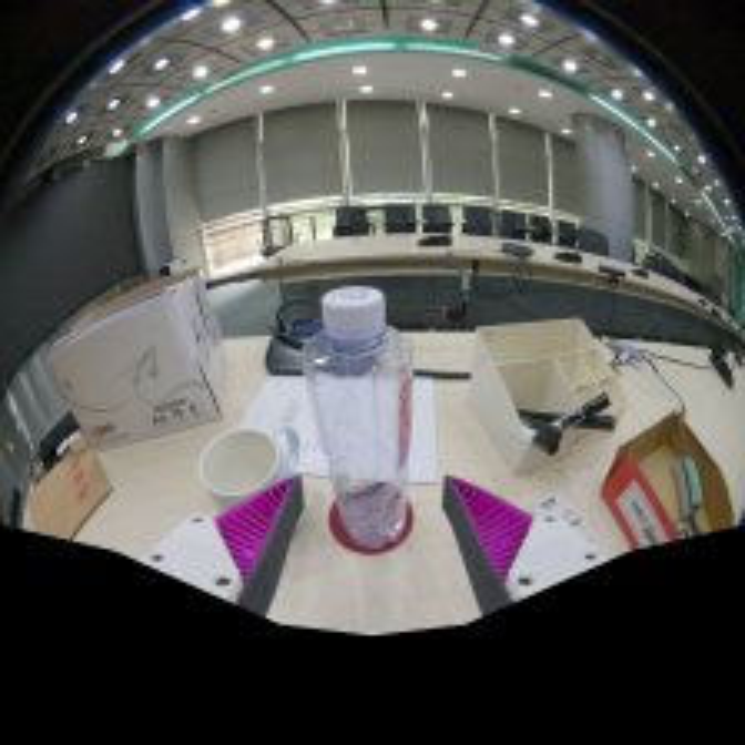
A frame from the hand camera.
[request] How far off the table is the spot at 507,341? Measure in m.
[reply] 0.096 m
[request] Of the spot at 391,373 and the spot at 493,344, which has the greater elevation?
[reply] the spot at 391,373
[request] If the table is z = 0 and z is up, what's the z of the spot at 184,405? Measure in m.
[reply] 0.048 m
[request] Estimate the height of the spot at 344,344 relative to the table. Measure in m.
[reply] 0.218 m
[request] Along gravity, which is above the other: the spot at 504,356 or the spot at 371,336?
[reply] the spot at 371,336
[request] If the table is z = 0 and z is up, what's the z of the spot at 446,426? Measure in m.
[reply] 0.000 m
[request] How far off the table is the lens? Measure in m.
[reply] 0.285 m
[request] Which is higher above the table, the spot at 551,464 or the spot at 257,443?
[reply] the spot at 257,443
